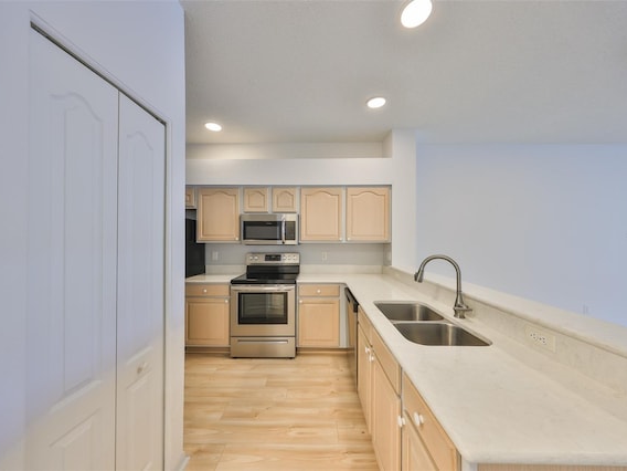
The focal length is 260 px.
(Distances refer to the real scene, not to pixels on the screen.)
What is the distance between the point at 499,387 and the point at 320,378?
1938 mm

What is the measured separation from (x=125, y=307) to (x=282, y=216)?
7.45 feet

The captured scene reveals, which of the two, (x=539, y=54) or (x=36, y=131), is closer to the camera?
(x=36, y=131)

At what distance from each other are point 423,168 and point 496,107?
1140 millimetres

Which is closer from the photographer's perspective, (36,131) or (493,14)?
(36,131)

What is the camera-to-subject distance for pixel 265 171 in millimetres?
3219

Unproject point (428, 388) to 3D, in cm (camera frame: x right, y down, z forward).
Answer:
(38, 51, 86)

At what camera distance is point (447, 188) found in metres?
3.70

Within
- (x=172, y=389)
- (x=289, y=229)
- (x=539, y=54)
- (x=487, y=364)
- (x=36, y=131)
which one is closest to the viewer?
(x=36, y=131)

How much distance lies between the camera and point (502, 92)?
7.83ft

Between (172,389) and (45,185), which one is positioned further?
(172,389)

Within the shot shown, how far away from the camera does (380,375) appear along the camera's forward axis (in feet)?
4.68

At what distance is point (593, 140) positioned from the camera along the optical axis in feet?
11.8

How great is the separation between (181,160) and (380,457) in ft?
6.62

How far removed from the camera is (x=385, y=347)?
4.31ft

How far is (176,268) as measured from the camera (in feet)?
4.74

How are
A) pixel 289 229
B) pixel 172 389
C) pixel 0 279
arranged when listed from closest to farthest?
1. pixel 0 279
2. pixel 172 389
3. pixel 289 229

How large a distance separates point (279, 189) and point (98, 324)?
2.53 meters

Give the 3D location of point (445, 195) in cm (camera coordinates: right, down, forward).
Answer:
(189, -58, 370)

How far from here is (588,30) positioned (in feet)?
5.54

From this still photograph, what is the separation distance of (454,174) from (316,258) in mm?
2318

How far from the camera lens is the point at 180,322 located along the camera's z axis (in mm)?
1496

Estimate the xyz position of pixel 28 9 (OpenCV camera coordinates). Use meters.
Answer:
(-0.79, -0.62, 0.70)
